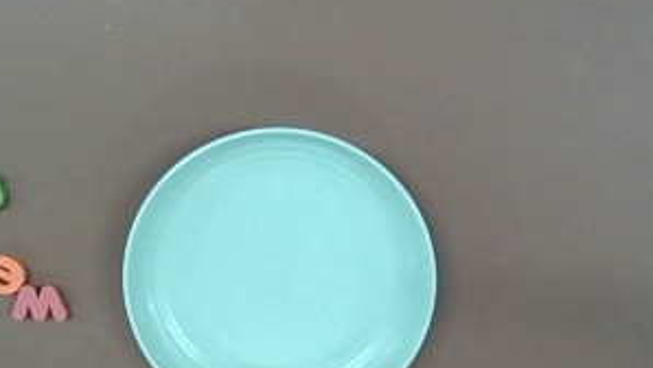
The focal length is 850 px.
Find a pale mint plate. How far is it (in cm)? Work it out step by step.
Position in the image: (279, 279)
Opposite edges: (123, 278), (434, 278)
Size in pixels = 434 - 123 = 311 px
Real size ≈ 19.8 cm
Depth = focal length · real size / size in pixels = 850 · 19.8 / 311 = 54.1 cm
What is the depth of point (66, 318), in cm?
56.9
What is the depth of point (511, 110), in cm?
54.4
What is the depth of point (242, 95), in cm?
54.1
